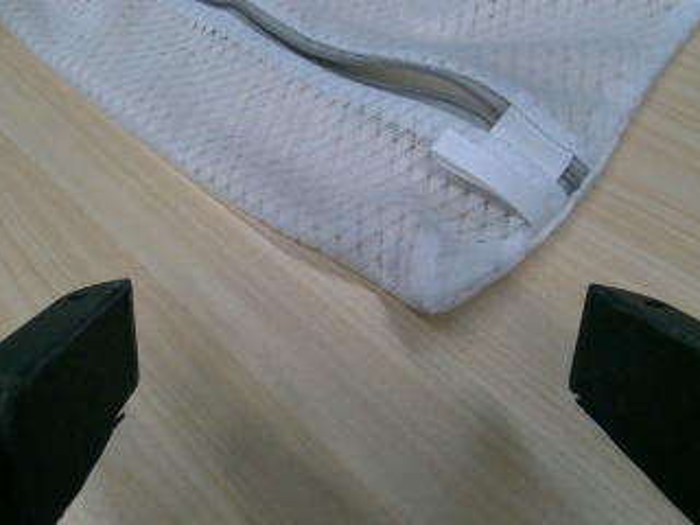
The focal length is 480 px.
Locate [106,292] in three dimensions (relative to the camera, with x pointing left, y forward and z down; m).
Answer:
(0.041, 0.076, 0.005)

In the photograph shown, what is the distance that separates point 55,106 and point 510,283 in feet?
0.56

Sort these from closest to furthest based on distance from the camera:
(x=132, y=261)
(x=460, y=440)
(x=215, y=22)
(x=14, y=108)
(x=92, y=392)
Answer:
(x=92, y=392)
(x=460, y=440)
(x=132, y=261)
(x=14, y=108)
(x=215, y=22)

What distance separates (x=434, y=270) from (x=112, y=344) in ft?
0.28

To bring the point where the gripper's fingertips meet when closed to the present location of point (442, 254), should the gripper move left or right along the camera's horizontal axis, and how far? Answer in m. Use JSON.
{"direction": "right", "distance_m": 0.027}

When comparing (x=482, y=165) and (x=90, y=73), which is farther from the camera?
(x=90, y=73)

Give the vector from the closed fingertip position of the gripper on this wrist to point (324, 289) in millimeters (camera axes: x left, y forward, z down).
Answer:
(5, 20, 1)

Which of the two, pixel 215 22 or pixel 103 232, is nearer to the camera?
pixel 103 232

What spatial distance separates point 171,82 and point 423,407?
5.76 inches

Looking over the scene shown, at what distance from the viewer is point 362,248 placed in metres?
0.14

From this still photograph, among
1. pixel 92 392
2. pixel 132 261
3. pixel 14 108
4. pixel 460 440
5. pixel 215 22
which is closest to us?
pixel 92 392

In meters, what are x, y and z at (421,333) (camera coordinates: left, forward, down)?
(-0.018, 0.127, 0.019)

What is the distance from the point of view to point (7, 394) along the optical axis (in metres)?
0.05

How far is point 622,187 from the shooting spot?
0.516 feet

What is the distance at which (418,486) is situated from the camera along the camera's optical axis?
0.11 metres

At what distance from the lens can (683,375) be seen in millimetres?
70

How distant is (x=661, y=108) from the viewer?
0.17m

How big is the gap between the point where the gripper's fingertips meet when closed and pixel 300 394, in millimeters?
29

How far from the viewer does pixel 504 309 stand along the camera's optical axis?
0.433 ft

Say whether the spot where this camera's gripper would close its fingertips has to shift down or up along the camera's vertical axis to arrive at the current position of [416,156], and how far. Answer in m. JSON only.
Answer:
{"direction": "up", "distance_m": 0.040}

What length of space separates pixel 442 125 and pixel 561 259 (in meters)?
0.06

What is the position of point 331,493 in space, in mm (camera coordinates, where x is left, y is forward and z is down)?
(4, 107, 52)

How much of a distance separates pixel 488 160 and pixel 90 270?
12.1cm

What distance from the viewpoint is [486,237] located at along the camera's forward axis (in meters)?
0.14

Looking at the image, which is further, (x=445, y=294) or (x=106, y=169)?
(x=106, y=169)

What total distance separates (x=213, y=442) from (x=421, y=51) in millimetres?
143

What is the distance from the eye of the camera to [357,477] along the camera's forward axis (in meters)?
0.11
